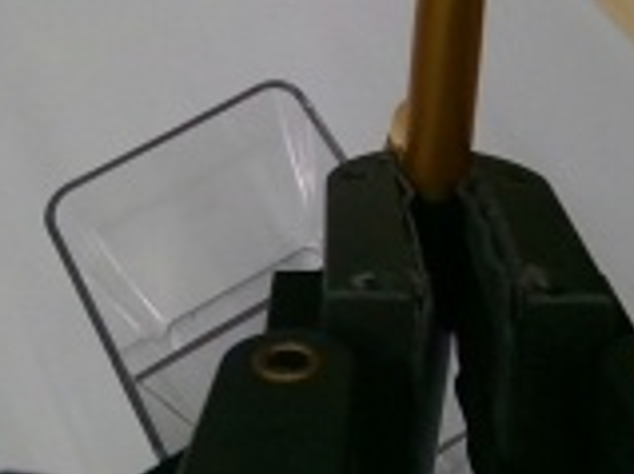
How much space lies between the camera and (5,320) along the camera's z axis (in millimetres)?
286

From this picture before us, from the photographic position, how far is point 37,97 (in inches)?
12.47

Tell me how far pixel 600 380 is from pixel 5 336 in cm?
24.7

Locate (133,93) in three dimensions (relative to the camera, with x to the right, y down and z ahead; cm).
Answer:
(-6.7, -5.3, 31.4)

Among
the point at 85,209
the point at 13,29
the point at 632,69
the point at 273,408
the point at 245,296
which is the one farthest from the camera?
the point at 13,29

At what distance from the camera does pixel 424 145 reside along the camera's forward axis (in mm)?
96

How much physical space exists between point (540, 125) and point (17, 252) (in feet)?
0.60

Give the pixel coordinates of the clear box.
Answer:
[161,213]

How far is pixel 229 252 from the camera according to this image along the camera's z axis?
0.940 ft

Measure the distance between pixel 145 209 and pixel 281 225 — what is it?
83 mm

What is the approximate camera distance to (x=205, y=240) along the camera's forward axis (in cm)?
28.8

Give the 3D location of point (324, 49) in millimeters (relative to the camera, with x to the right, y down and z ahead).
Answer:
(3, -69, 315)

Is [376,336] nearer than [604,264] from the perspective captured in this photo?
Yes

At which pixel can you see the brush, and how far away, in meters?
(448,17), 0.089 meters

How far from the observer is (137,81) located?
0.32 m

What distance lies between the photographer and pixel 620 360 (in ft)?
0.23

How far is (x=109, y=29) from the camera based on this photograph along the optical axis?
32.5 cm

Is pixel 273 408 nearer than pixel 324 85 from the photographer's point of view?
Yes

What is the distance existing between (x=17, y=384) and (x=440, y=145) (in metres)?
0.22
